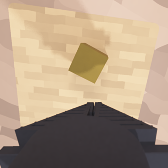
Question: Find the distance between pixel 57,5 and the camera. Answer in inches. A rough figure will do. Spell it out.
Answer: nine inches

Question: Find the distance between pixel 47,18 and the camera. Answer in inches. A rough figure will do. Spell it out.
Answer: ten inches

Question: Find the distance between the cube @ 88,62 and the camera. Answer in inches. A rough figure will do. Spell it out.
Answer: eight inches

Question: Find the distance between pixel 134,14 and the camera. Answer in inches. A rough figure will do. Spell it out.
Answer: eight inches

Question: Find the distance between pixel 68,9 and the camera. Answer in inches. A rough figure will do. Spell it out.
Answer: nine inches

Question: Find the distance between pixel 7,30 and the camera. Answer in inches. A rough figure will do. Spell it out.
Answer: ten inches

